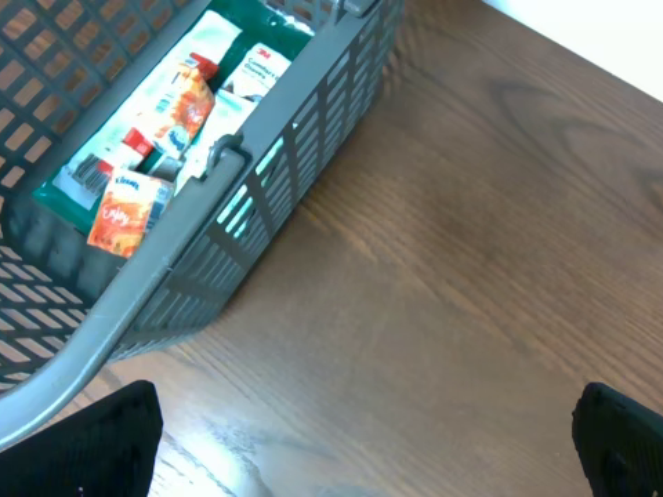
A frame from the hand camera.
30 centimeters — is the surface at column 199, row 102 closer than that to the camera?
No

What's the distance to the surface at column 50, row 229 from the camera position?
The picture puts the surface at column 50, row 229 at a depth of 44.6 centimeters.

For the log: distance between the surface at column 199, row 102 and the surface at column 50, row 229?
From the surface at column 199, row 102 to the surface at column 50, row 229 it is 18.8 centimeters.

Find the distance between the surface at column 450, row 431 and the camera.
The surface at column 450, row 431 appears at a camera distance of 42.5 centimeters.

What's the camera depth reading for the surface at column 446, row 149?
The distance between the camera and the surface at column 446, row 149 comes out to 49.4 centimeters.

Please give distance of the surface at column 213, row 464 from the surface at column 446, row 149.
The real-world distance between the surface at column 213, row 464 and the surface at column 446, row 149 is approximately 39.9 centimeters.

